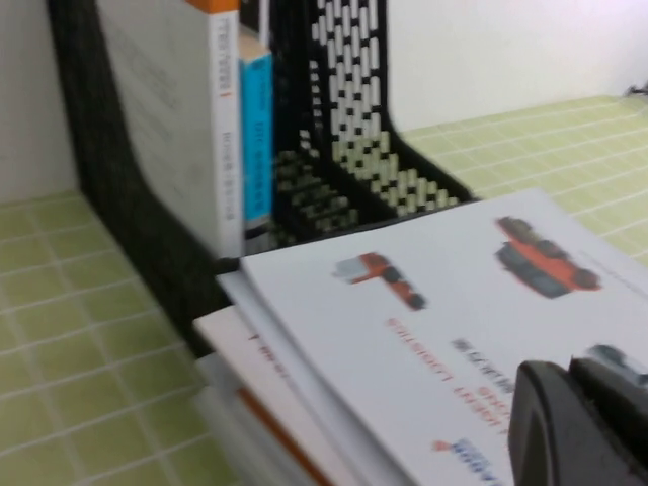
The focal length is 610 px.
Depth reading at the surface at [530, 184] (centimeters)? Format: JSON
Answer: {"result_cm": 79.1}
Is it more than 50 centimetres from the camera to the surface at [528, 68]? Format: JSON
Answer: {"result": true}
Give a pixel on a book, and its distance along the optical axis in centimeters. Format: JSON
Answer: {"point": [455, 304], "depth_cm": 40.3}
